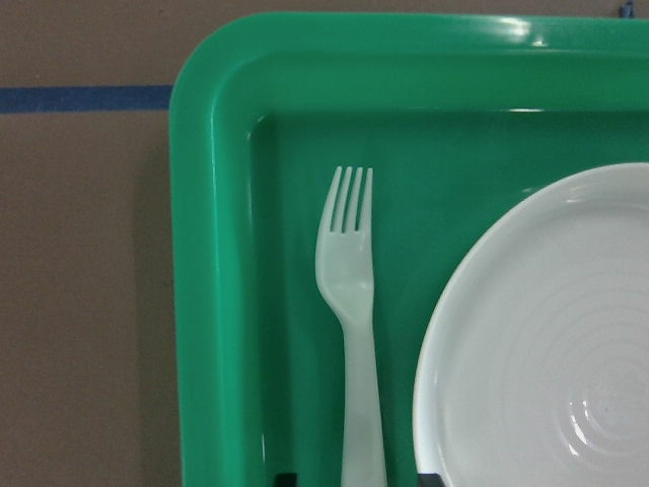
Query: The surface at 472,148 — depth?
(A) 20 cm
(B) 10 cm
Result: A
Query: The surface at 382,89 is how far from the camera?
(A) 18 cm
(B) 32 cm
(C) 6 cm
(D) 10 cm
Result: A
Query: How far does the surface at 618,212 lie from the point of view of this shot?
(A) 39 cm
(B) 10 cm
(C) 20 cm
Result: C
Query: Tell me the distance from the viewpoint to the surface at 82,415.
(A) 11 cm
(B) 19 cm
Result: B
